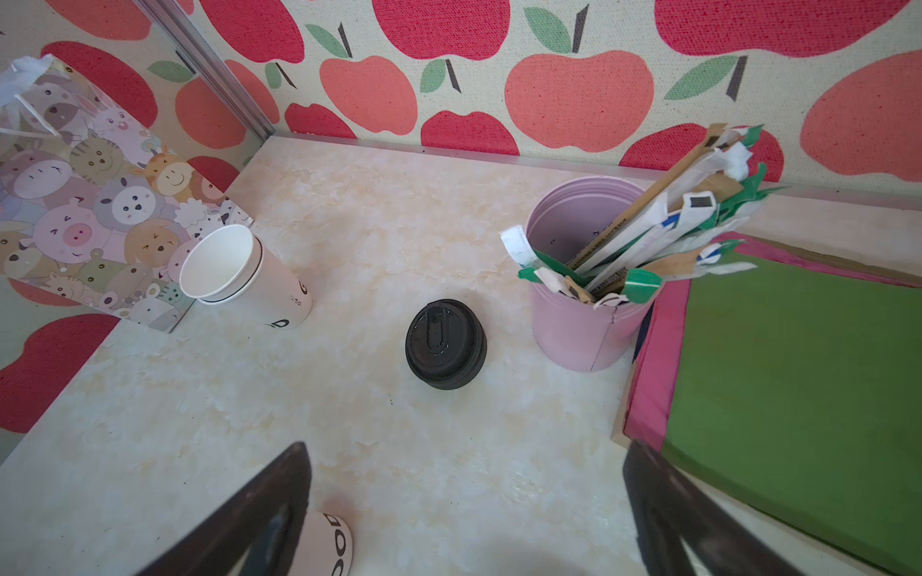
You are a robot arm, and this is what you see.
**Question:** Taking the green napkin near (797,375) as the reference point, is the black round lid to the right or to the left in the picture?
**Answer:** left

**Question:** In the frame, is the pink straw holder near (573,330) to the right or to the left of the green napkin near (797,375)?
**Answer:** left

